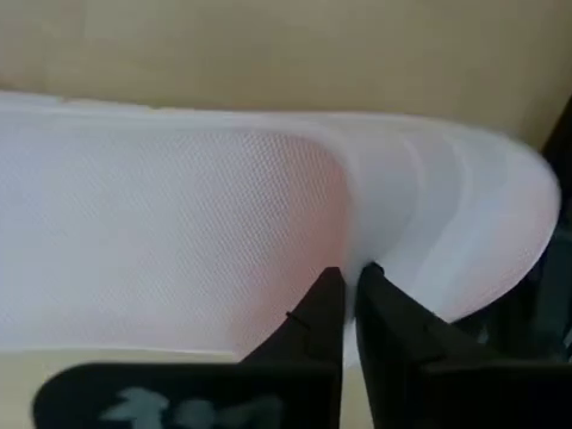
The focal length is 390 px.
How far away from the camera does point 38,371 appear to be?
0.650 ft

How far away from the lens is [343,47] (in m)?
0.151

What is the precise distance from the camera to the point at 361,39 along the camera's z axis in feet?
0.494

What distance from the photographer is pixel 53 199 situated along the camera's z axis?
15.5 centimetres

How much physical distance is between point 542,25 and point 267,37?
0.119 metres

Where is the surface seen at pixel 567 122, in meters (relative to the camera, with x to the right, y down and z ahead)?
(0.135, -0.044, 0.175)

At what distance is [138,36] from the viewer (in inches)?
5.52

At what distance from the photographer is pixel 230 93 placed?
153 millimetres

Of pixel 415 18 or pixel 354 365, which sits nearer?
pixel 415 18

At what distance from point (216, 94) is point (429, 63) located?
0.294ft

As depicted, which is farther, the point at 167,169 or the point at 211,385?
the point at 167,169

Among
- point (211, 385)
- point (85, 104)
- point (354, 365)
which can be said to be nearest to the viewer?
point (211, 385)

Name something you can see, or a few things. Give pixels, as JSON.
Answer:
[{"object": "textured footbed", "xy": [142, 227]}]

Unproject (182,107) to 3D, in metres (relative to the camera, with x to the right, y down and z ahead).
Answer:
(-0.040, -0.042, 0.153)

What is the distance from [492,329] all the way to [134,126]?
0.197m

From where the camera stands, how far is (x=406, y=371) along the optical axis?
0.061 meters

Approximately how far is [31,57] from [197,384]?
0.149m

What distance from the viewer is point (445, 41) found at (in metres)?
0.155
